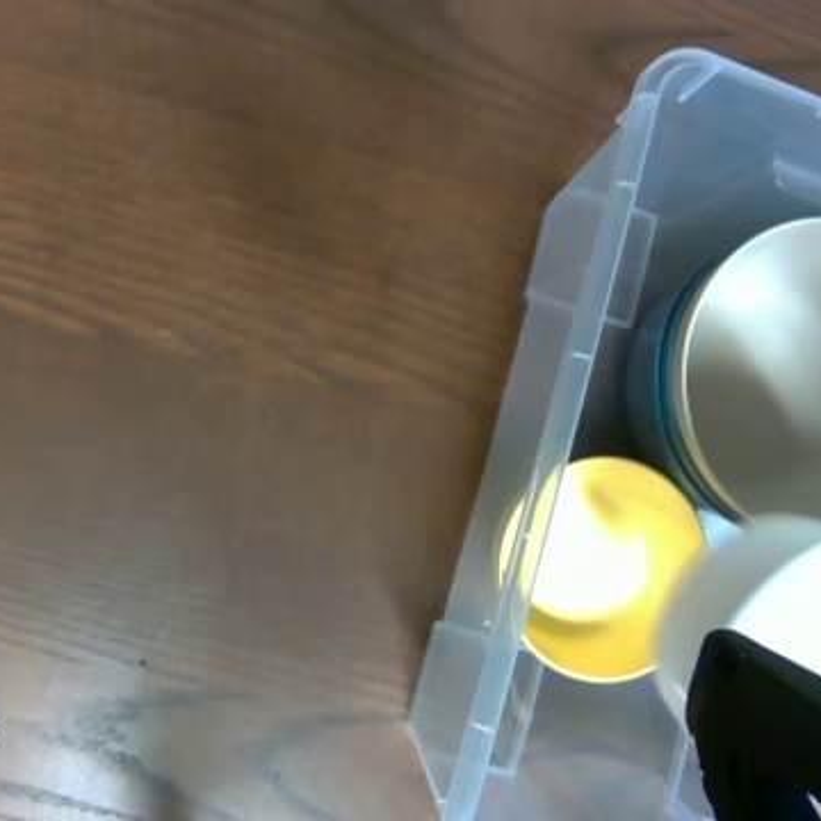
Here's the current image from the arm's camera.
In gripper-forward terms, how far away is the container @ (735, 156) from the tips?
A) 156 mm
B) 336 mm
B)
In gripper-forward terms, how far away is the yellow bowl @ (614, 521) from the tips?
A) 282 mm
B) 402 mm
A)
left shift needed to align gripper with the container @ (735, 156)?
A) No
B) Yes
A)
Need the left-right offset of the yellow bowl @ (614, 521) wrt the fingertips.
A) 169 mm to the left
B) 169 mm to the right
B)
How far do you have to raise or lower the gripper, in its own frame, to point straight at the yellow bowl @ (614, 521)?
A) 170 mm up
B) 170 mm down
B)
